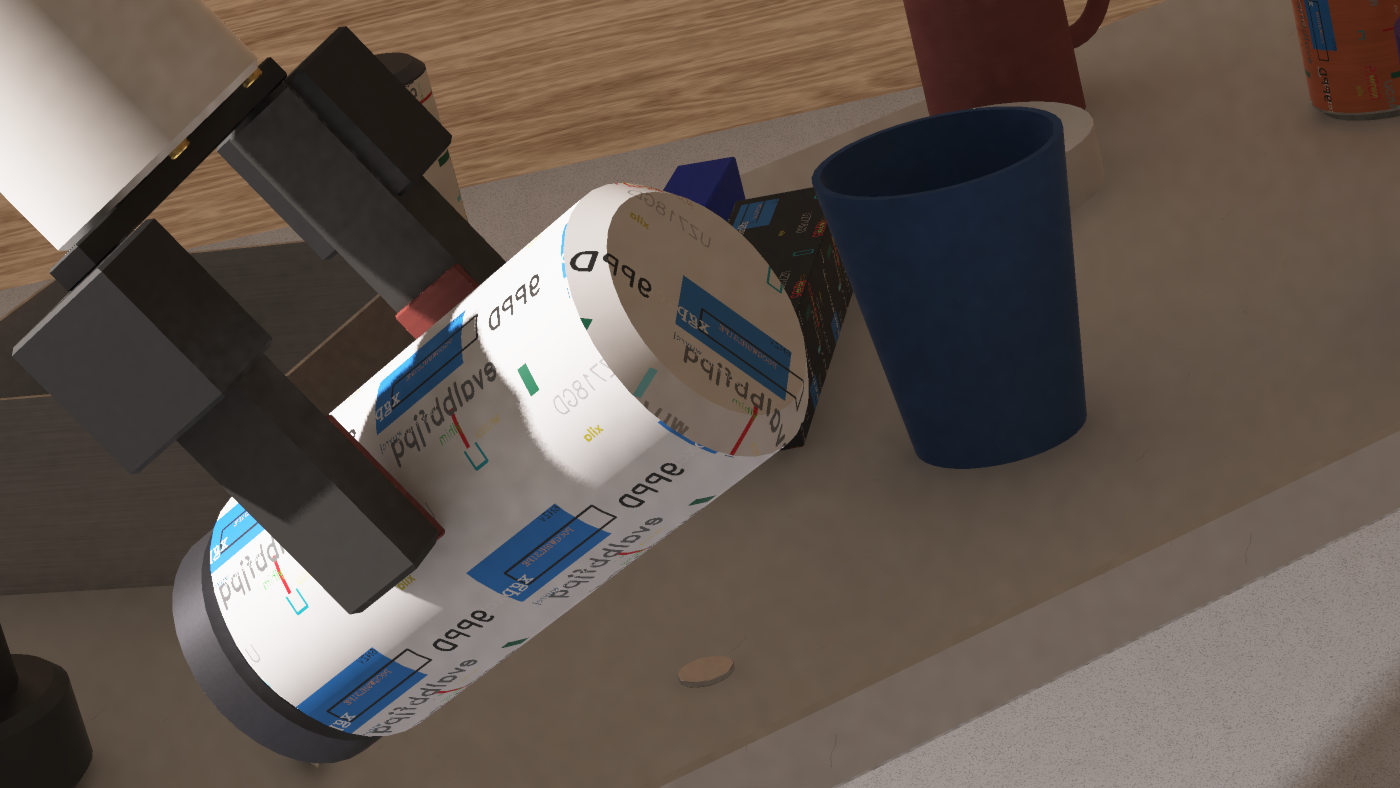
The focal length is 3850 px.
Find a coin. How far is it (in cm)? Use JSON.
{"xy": [706, 671], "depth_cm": 122.5}
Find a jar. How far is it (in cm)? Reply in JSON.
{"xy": [514, 468], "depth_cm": 76.5}
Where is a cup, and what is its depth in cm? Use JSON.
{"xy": [965, 278], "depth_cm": 129.9}
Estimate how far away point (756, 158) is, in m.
4.308
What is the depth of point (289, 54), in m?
4.428
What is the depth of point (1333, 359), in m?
1.349
